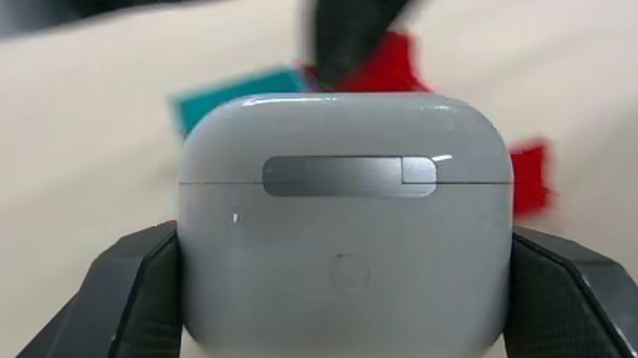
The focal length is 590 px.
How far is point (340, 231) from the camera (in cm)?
8.9
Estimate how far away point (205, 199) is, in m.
0.09
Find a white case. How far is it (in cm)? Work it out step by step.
Location: (346, 232)
Opposite edges: (178, 234), (511, 234)
Apparent size = 511 - 178 = 333 px
True size ~ 5.1 cm
Depth = focal length * true size / apparent size = 590 * 5.1 / 333 = 9.0 cm
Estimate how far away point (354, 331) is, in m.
0.09
